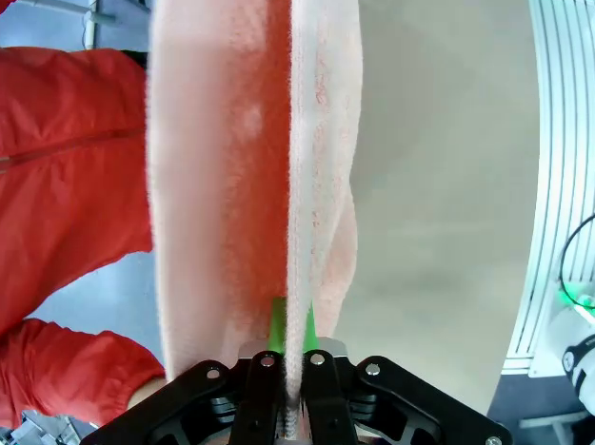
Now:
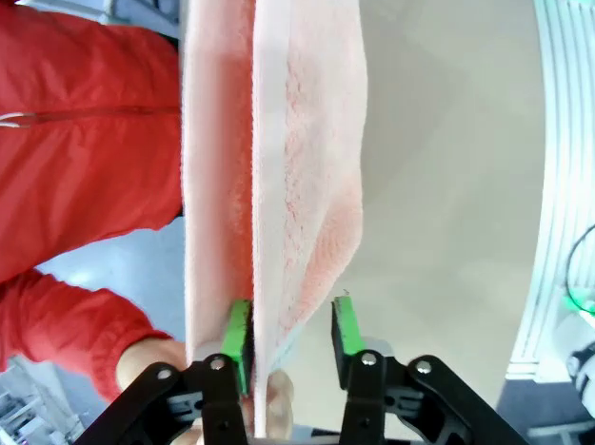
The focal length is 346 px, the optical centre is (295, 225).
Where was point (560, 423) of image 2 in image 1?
[553, 414]
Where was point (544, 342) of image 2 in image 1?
[538, 338]
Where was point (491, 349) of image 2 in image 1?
[486, 346]
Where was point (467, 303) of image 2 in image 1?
[461, 301]
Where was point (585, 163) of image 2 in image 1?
[579, 156]
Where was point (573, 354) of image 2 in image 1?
[569, 349]
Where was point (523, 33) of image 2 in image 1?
[516, 24]
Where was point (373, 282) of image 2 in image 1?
[364, 281]
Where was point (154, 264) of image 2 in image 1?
[142, 263]
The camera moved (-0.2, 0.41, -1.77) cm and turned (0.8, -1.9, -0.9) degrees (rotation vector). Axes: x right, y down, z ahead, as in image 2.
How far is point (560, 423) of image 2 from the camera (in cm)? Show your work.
Same point in image 1: (553, 414)
Lens distortion: too large to triangulate
Depth ≈ 146.3 cm
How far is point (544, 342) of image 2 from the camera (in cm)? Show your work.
Same point in image 1: (538, 338)
Lens distortion: too large to triangulate
Depth ≈ 59.6 cm
